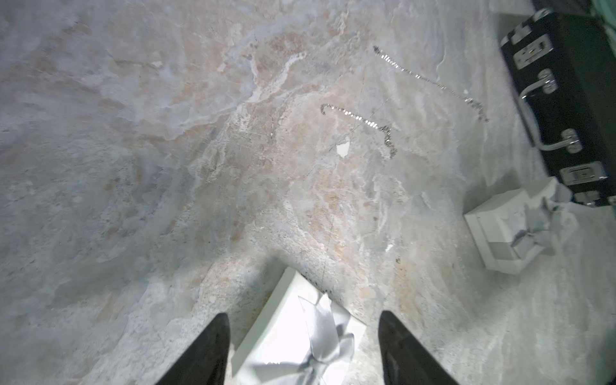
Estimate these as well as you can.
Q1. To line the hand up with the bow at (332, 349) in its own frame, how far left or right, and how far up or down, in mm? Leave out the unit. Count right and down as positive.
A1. (21, 80)

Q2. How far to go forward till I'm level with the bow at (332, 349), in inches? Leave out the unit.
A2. 1.3

